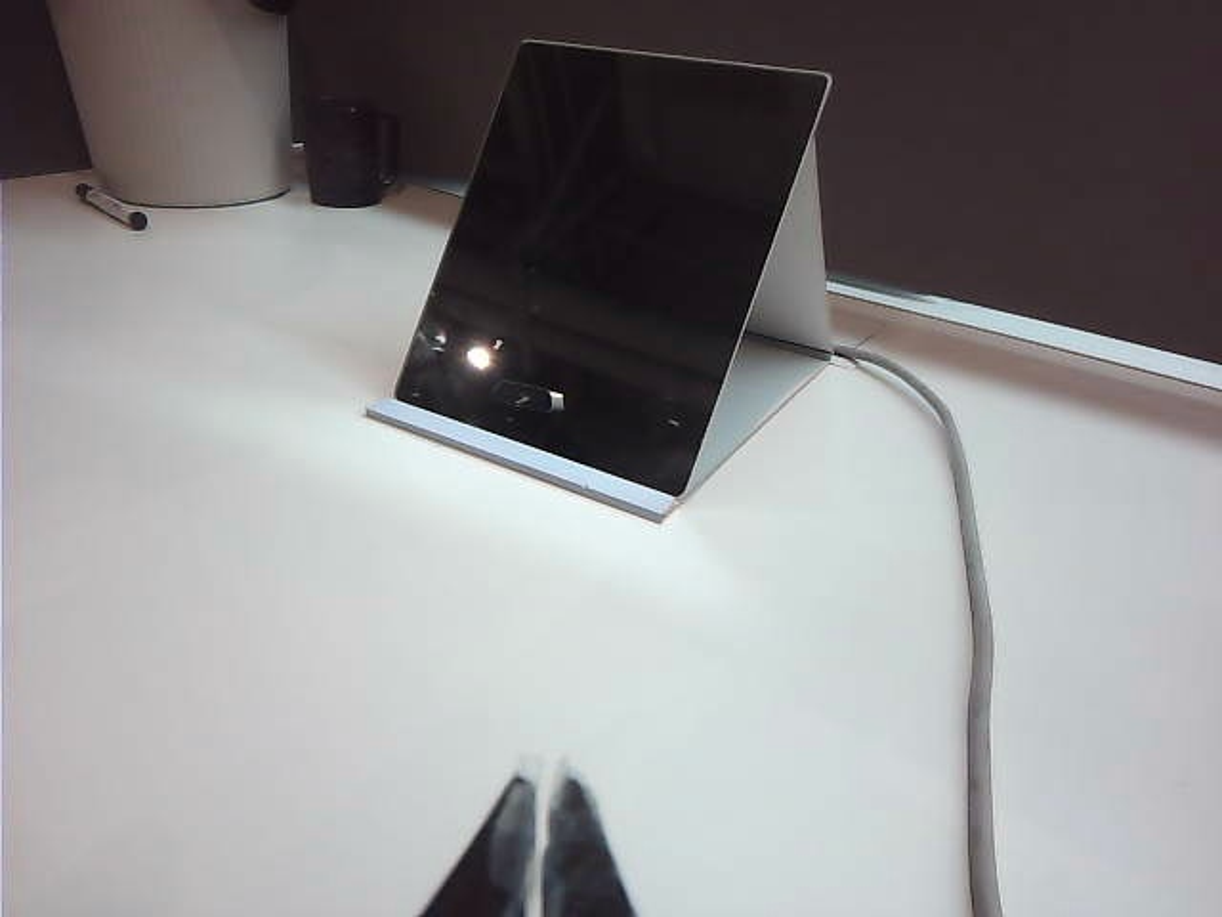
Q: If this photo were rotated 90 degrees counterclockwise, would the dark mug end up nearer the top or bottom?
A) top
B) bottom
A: B) bottom
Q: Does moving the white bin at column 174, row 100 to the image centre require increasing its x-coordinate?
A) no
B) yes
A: B) yes
